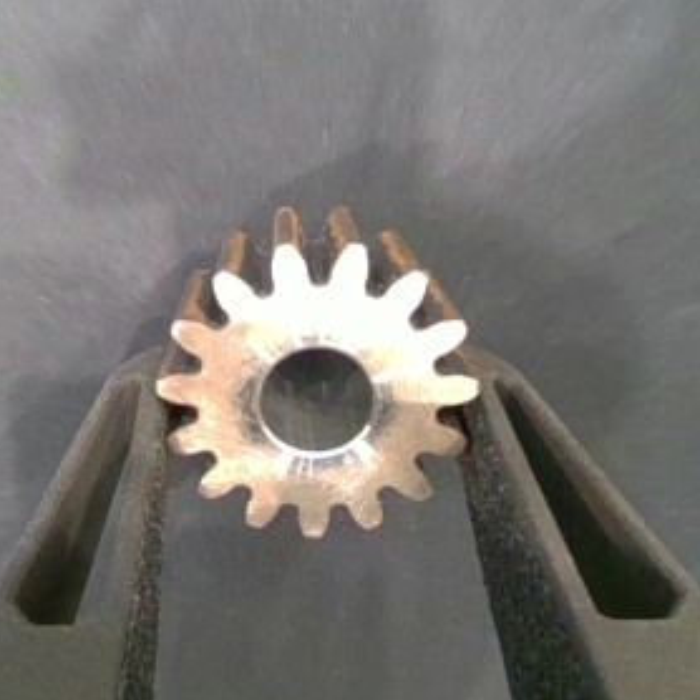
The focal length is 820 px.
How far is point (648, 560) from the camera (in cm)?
8.1
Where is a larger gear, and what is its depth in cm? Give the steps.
Pixel: (313, 321)
Edge pixels: (206, 495), (430, 281)
Apparent span = √((430 - 206)² + (495 - 281)²) = 310 px
True span ≈ 4.2 cm
Depth = focal length · true span / apparent span = 820 · 4.2 / 310 = 11.1 cm
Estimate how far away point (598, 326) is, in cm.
14.4
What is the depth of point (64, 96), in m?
0.137
